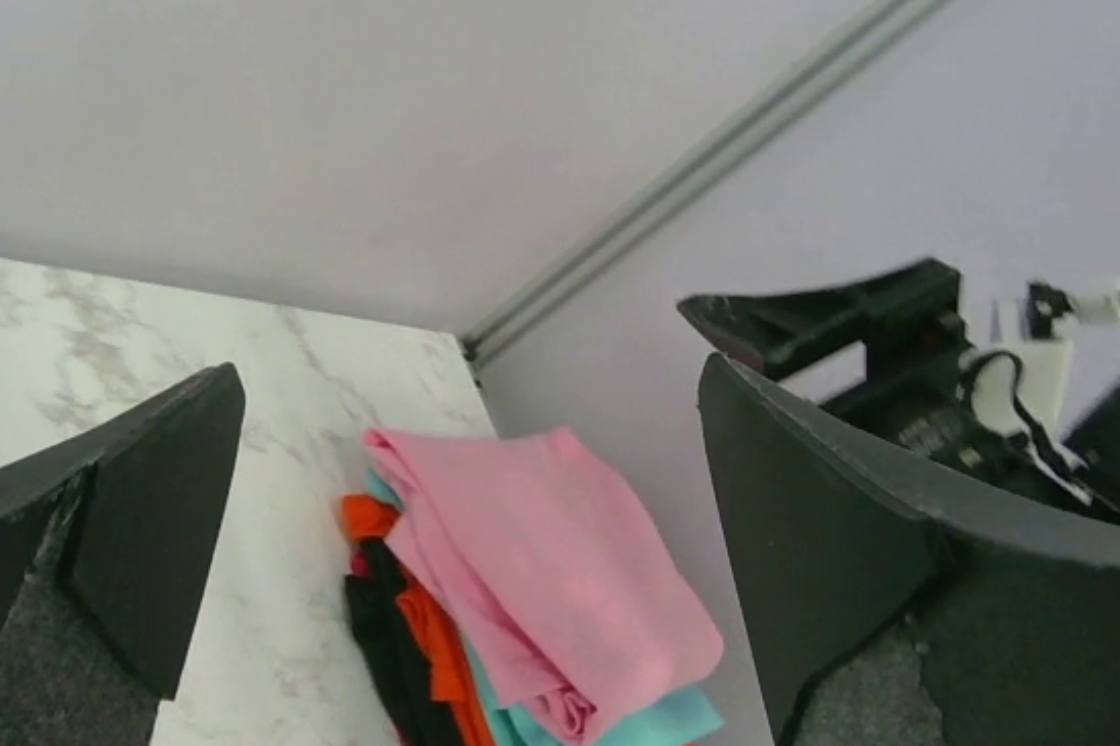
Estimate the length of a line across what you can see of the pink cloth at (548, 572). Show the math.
Real size ≈ 19.6 cm
Edges: (454, 440), (644, 706)
Size in pixels = √((644 − 454)² + (706 − 440)²) = 327 px
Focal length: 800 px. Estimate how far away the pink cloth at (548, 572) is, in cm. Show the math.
Depth = focal length × real size ÷ size in pixels = 800 × 19.6 ÷ 327 = 48.0 cm
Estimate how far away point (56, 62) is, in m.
0.378
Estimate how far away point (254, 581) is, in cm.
44.6
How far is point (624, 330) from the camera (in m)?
0.723
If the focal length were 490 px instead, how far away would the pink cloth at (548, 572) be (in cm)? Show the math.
Depth = focal length × real size ÷ size in pixels = 490 × 19.6 ÷ 327 = 29.4 cm
